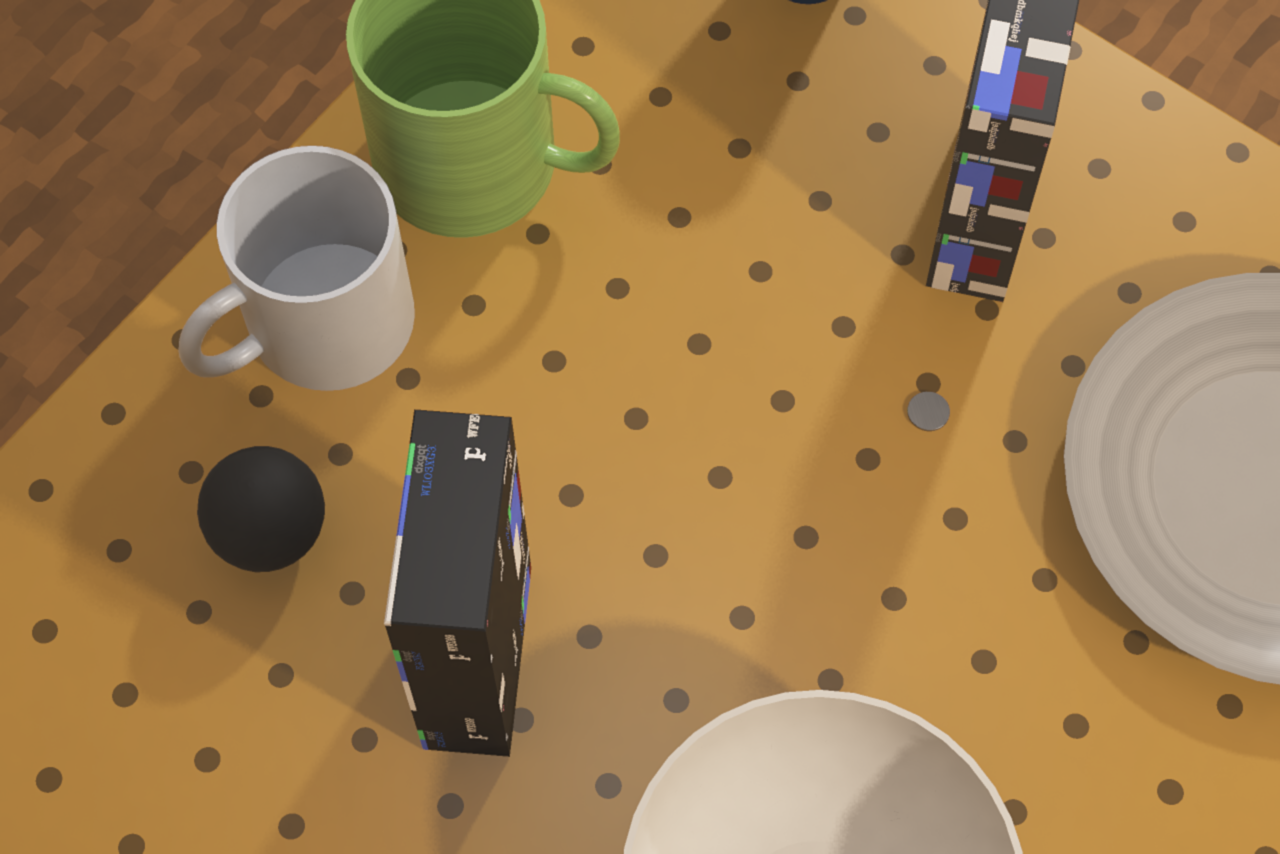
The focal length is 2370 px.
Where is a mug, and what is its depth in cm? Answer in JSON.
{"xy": [309, 250], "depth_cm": 114.5}
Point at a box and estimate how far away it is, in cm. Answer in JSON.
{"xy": [460, 582], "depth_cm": 90.0}
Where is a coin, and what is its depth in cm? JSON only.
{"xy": [928, 411], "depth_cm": 111.0}
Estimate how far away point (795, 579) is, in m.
1.078
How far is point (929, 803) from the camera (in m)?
1.009
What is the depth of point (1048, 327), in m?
1.130
